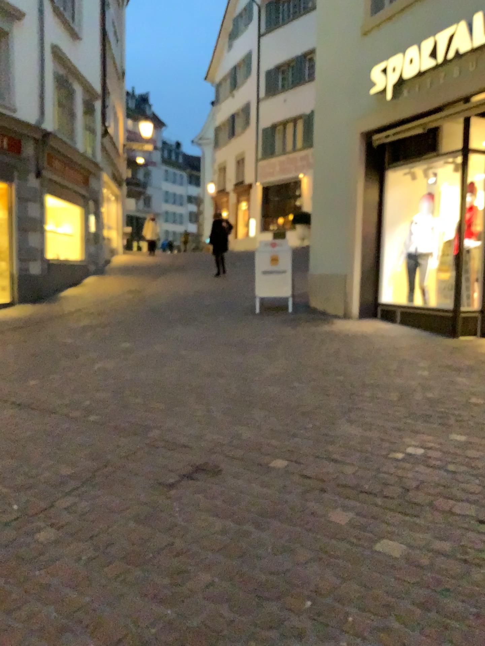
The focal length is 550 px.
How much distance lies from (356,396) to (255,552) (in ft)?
6.63

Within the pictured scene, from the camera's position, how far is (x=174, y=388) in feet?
14.3

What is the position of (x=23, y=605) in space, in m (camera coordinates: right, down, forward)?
(-0.77, 1.02, 1.92)

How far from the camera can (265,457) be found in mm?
2967

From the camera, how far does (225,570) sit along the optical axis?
2.00 m

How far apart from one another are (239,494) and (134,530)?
516mm

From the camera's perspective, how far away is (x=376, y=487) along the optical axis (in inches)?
100

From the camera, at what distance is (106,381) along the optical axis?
470cm

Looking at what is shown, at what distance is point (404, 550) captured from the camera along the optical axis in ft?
6.71

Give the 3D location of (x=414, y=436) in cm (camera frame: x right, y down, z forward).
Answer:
(99, 69, 313)

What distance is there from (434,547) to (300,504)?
1.96ft

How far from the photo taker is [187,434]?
3.39 metres

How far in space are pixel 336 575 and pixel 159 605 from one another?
0.62 metres

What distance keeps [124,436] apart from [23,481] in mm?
684

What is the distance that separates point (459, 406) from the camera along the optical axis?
3.61m

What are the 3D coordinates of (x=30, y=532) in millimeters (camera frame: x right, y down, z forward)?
(-926, 950, 2391)

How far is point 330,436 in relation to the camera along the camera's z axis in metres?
3.19
